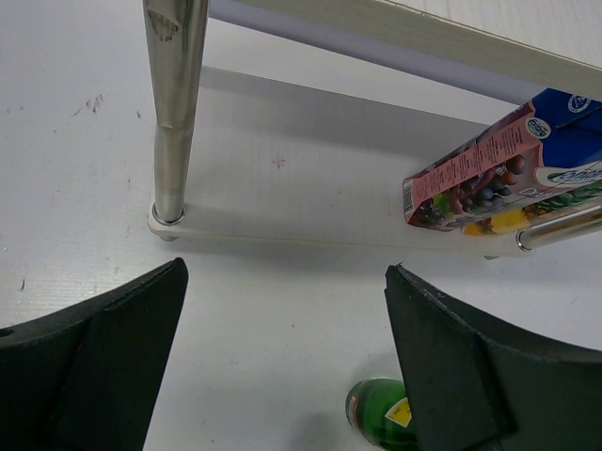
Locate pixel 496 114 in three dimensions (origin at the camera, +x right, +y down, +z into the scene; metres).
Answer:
(0.353, -0.204, 0.654)

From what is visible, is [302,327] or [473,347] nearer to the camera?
[473,347]

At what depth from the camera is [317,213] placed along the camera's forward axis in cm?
40.7

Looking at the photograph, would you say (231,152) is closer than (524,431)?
No

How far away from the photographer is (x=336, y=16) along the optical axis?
12.3 centimetres

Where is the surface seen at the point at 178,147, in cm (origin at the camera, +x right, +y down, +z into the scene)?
(-7.2, -4.8, 21.7)

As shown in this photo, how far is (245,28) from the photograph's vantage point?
52.7 centimetres

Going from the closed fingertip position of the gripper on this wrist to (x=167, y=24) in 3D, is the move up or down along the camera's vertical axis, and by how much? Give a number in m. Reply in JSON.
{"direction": "up", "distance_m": 0.093}

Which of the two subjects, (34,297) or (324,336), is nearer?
(34,297)

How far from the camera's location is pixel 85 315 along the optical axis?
0.089 metres

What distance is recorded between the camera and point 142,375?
11.0cm

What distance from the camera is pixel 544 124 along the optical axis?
0.929 ft

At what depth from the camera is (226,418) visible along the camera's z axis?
0.379 meters

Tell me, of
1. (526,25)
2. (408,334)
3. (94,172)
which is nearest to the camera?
(408,334)

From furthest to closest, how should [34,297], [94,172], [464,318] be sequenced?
[94,172]
[34,297]
[464,318]

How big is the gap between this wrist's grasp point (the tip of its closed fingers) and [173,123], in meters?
0.104

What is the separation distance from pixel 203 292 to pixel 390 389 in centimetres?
22.0

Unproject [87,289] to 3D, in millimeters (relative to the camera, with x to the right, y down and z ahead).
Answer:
(-216, 63, 371)

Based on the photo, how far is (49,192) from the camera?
38.5cm

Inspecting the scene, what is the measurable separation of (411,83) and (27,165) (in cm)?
55.0

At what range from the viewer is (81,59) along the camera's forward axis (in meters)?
0.436

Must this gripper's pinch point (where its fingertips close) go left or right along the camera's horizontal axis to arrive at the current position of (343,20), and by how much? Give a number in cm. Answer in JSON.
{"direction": "right", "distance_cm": 2.1}

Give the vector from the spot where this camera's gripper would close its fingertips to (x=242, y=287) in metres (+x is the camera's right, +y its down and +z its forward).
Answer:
(-0.060, 0.051, 0.273)

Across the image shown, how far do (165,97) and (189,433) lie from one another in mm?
332

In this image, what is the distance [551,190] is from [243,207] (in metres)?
0.281

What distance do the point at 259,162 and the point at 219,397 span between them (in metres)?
0.254

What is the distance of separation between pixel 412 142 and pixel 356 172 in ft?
0.335
